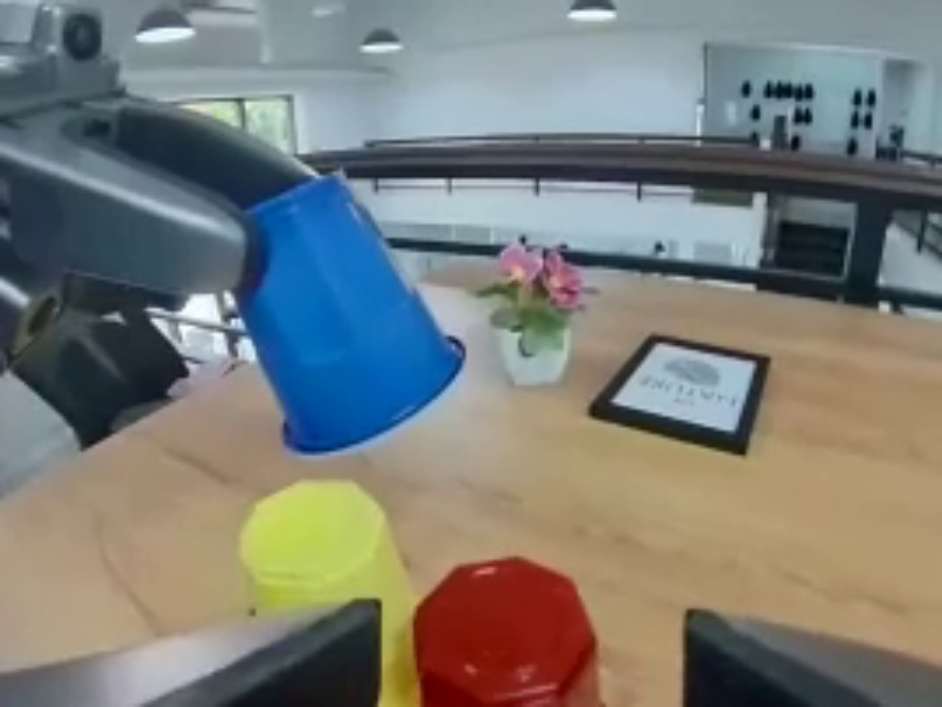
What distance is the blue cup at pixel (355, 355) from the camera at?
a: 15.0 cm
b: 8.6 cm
a

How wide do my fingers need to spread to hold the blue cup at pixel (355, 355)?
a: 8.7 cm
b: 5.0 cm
b

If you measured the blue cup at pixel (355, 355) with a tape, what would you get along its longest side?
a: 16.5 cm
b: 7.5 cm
b

